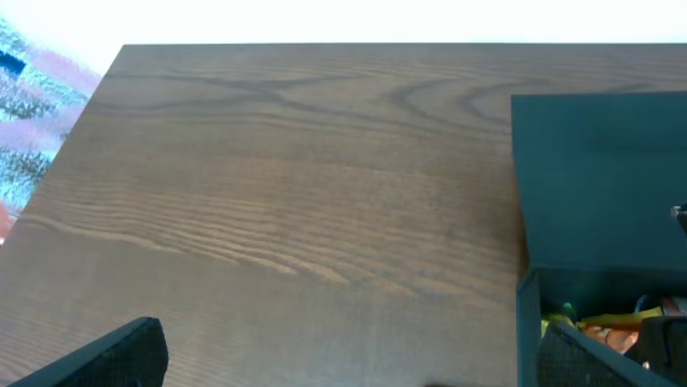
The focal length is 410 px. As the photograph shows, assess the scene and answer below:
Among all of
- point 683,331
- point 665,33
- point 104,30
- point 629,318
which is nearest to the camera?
point 683,331

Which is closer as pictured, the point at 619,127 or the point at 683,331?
the point at 683,331

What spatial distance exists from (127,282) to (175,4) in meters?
0.421

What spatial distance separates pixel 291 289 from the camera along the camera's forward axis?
0.448 m

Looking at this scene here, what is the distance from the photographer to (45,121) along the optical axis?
0.828m

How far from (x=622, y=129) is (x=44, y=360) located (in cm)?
71.7

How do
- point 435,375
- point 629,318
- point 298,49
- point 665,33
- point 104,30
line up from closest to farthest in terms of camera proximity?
point 629,318
point 435,375
point 665,33
point 298,49
point 104,30

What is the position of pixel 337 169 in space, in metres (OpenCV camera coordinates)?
(-0.008, -0.030, 0.505)

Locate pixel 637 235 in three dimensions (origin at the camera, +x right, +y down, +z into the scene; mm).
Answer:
(243, 34, 328)

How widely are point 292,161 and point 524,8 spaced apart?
346mm

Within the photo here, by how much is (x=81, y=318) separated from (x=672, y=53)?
778 millimetres

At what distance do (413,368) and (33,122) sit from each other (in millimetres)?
864

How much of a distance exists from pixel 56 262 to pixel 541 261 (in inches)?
23.08

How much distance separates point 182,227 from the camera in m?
0.519

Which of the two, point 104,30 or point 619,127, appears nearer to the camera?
point 619,127

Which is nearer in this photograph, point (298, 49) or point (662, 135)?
point (662, 135)

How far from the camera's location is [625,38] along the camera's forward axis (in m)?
0.494

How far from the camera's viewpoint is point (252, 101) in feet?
1.945

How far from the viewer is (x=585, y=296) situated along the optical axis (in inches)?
13.92

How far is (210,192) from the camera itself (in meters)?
0.534

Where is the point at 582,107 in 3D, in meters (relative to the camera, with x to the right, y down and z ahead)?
(0.277, -0.099, 0.464)

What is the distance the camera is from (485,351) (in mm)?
375

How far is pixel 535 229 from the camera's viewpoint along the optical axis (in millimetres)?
349
